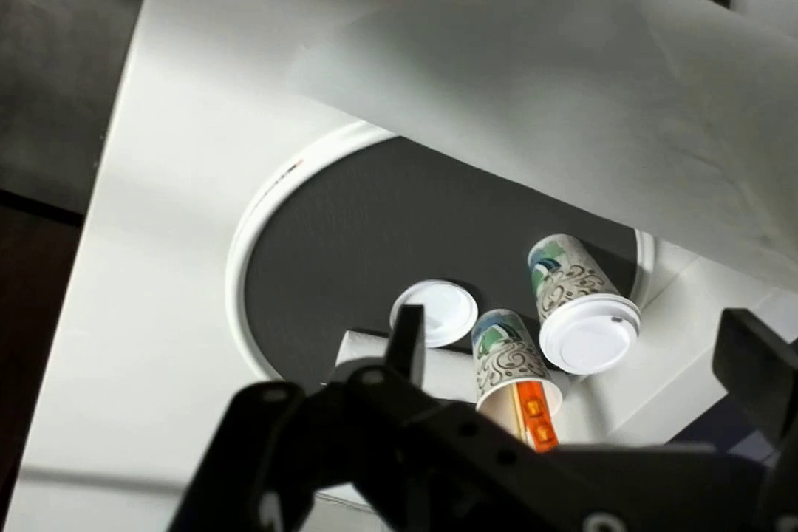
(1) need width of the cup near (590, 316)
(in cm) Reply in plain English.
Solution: From the image, the width of the cup near (590, 316) is estimated at 8.1 cm.
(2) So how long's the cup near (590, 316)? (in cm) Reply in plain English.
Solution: A ruler laid along the cup near (590, 316) would read about 13.5 cm.
